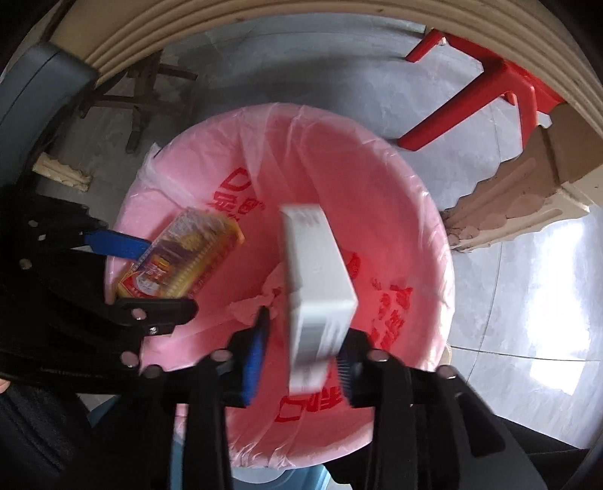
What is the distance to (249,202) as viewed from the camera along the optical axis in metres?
0.252

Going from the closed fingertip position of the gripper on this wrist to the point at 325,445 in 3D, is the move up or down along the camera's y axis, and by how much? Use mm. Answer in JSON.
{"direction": "down", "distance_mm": 81}

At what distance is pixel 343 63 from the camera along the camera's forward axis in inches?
17.41

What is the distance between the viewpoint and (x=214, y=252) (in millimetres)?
140

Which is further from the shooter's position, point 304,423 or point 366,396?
point 304,423

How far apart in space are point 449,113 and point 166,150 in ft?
1.235

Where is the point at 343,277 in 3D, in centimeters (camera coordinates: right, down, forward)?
(1.6, 0.8, 8.3)

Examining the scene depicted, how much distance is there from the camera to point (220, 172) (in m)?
0.198

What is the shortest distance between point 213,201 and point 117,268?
11.8 centimetres

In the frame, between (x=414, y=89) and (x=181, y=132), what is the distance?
61.0cm

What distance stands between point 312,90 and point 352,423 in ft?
1.945

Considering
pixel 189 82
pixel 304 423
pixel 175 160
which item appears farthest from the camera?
pixel 189 82

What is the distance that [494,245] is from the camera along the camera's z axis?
0.328 m

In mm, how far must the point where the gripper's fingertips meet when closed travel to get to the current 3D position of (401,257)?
77

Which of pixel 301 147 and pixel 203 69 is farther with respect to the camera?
pixel 203 69

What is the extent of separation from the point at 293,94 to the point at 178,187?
432mm

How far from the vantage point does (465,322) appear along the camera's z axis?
0.327m

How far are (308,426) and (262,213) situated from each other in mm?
230

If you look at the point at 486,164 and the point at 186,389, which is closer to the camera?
the point at 186,389

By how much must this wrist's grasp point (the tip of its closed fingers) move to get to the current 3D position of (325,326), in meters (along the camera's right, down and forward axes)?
(0.009, -0.011, -0.049)

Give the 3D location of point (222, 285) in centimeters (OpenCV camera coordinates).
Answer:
(-10.2, 4.1, 29.8)

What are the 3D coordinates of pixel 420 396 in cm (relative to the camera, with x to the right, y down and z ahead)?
(4.2, 5.0, 6.2)

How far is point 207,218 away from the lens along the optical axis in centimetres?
15.0

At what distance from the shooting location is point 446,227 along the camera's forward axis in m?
0.333

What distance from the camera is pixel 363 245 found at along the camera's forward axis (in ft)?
0.773

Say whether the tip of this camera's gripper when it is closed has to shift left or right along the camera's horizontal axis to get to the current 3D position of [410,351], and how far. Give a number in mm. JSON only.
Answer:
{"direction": "right", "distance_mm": 64}

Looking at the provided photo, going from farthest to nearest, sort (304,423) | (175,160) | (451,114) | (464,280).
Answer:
1. (464,280)
2. (451,114)
3. (175,160)
4. (304,423)
